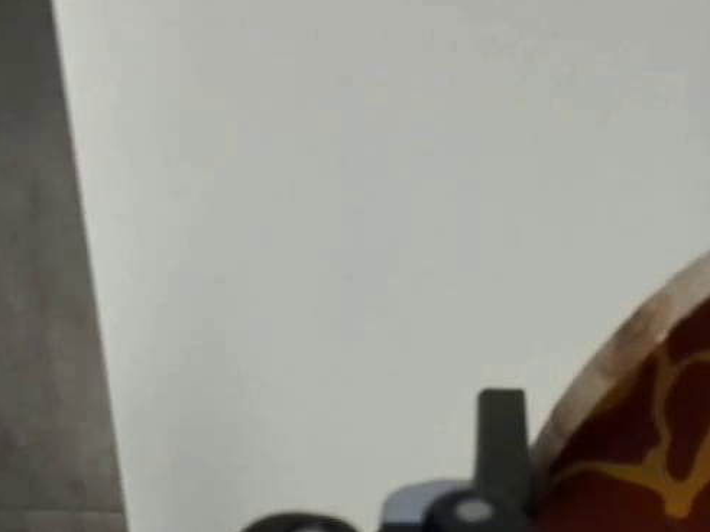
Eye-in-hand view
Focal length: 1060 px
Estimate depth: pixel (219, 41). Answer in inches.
Around 9.7in
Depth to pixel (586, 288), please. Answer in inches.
Around 9.8in
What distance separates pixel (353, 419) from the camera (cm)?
Around 27.0cm
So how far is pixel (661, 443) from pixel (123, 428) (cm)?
Around 16.9cm
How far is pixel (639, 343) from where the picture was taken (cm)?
Around 15.1cm
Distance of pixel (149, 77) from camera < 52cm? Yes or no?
Yes
